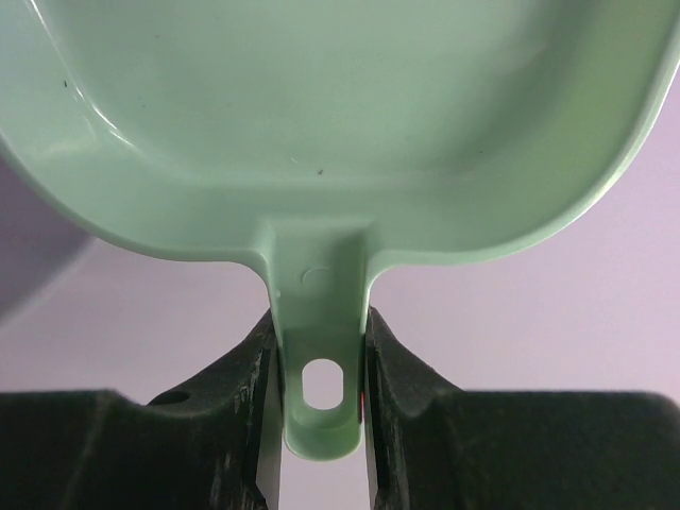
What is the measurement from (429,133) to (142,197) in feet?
0.253

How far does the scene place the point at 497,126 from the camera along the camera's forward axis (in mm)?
109

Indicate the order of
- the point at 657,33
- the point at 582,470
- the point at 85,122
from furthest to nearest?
1. the point at 85,122
2. the point at 657,33
3. the point at 582,470

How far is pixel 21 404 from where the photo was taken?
3.3 cm

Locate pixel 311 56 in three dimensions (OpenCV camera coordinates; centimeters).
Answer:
(-0.8, -4.9, 10.1)

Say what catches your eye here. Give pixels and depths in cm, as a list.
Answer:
- dustpan (319,106): 10.8 cm

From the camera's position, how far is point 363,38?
0.098 meters

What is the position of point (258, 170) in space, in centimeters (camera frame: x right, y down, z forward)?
(-2.4, -2.5, 11.9)

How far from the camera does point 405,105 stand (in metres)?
0.107

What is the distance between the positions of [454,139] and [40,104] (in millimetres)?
100

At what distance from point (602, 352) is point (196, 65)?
0.355 m

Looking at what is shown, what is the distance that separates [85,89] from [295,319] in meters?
0.080

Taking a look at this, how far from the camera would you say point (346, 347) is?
0.380 ft

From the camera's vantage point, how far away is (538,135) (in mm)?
106

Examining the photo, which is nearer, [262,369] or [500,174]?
[262,369]

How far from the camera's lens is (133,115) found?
4.36 inches

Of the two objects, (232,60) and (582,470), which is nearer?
(582,470)

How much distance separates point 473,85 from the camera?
103 millimetres
